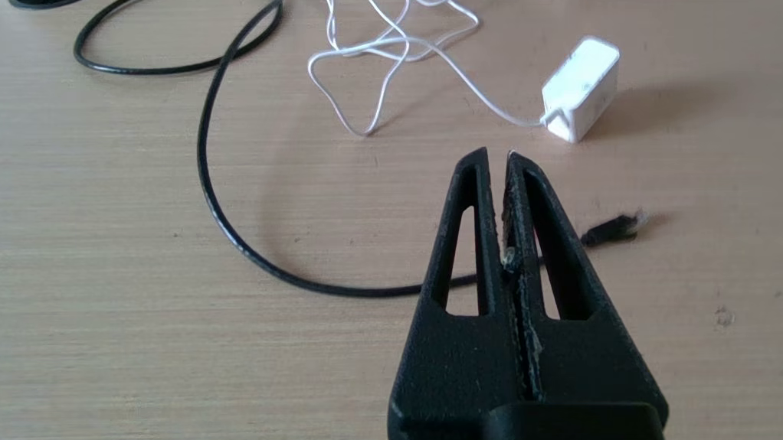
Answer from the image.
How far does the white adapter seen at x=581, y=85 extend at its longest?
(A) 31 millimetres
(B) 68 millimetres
B
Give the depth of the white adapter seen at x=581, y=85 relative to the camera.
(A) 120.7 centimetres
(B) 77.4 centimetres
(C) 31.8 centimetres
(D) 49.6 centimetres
C
